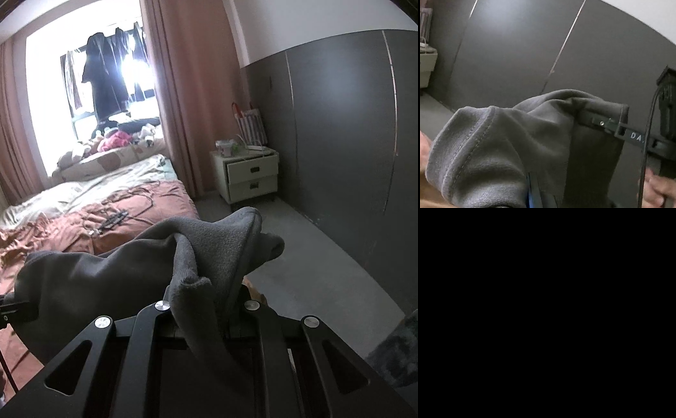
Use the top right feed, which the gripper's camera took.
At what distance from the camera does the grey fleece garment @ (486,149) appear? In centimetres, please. 9.9 centimetres.
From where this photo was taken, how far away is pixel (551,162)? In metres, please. 0.135 metres.
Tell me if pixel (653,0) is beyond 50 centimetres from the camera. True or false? True.
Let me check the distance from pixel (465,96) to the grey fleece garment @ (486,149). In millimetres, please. 1221 millimetres.
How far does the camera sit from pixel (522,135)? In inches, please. 4.8 inches.
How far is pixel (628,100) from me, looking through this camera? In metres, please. 0.968 metres.
